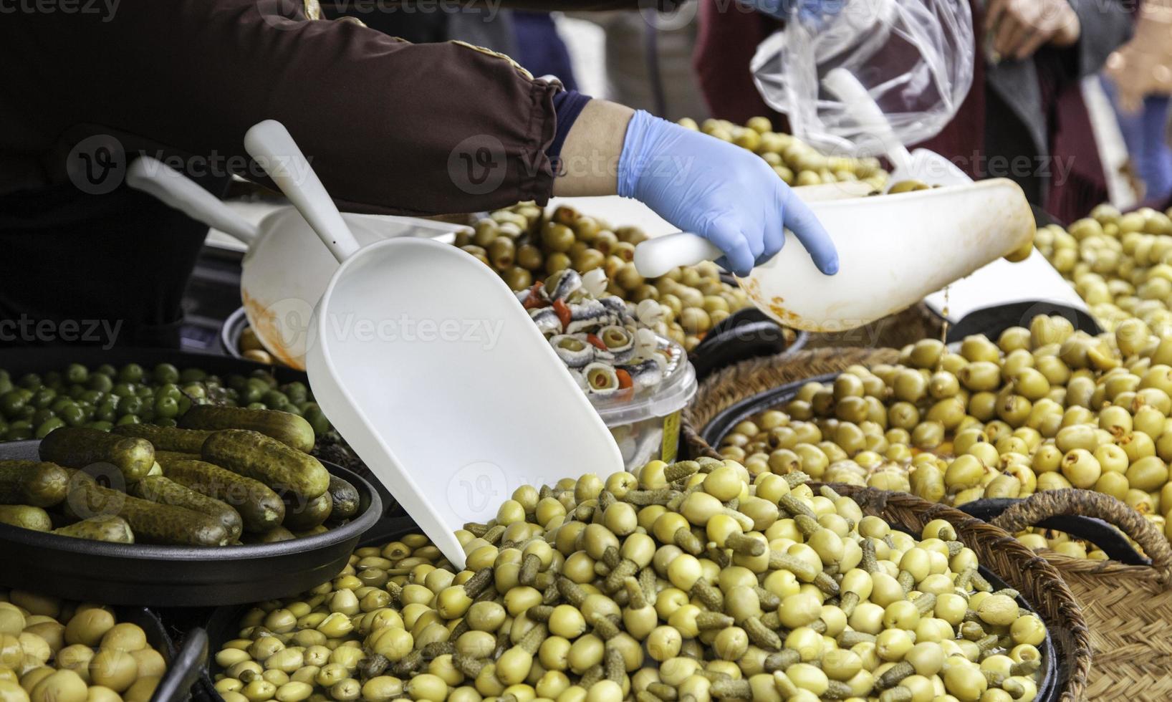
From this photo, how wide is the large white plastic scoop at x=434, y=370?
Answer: Approximately 5.9 inches.
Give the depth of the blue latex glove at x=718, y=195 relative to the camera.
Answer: Approximately 42.6 inches.
